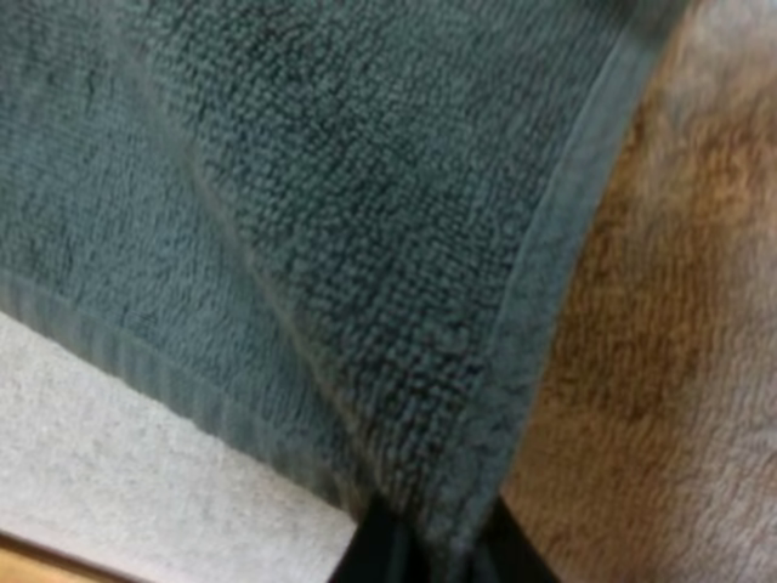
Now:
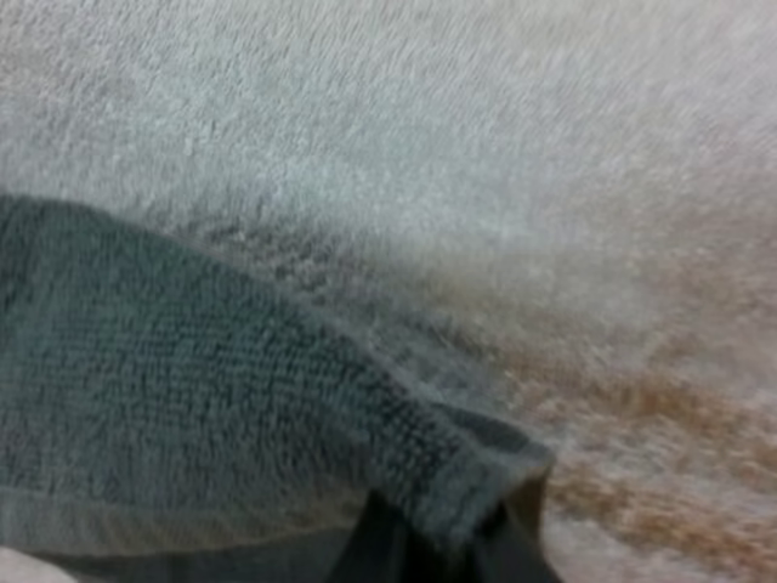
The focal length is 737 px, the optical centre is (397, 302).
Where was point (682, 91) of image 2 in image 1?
out of view
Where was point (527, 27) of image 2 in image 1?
out of view
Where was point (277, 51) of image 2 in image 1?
out of view
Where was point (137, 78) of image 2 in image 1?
out of view
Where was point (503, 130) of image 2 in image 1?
out of view
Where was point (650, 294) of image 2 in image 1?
out of view
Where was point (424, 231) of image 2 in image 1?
out of view
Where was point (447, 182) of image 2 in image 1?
out of view
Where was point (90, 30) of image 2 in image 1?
out of view
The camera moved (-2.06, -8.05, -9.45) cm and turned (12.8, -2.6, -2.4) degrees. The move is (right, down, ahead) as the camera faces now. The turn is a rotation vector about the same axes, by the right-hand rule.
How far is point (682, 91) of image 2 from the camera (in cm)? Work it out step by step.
Match in image 1: out of view, so can't triangulate
Depth ≈ 29.4 cm
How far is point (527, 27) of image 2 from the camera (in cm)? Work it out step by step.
Match in image 1: out of view, so can't triangulate
Depth ≈ 30.9 cm
